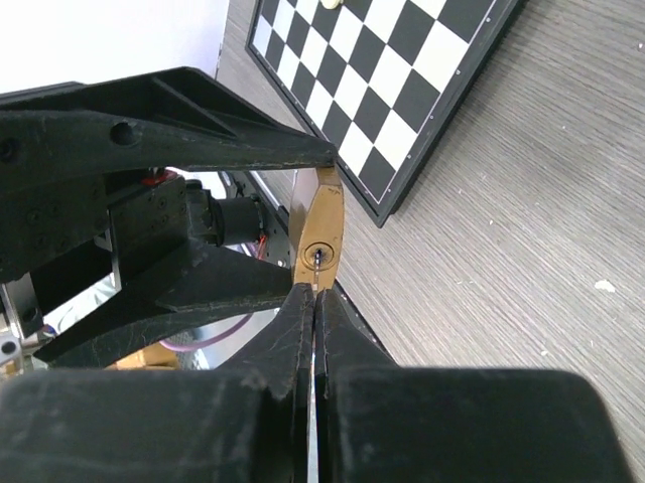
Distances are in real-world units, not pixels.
The straight-line distance between the point at (641, 383) and the point at (384, 77) is 27 cm.
Taking depth into account, the point at (24, 284) and the point at (166, 218) are 7 cm apart.
distance from the point at (334, 301) to the point at (371, 318) is roughly 32 cm
Of the point at (376, 336) and the point at (641, 383), the more remote from the camera is the point at (376, 336).
In camera coordinates, the point at (334, 301) has a depth of 12 cm.
Of the point at (384, 77) and the point at (371, 318), the camera is closer to the point at (384, 77).
The difference in camera distance, the point at (166, 218) minus the point at (24, 284), is 5 cm.
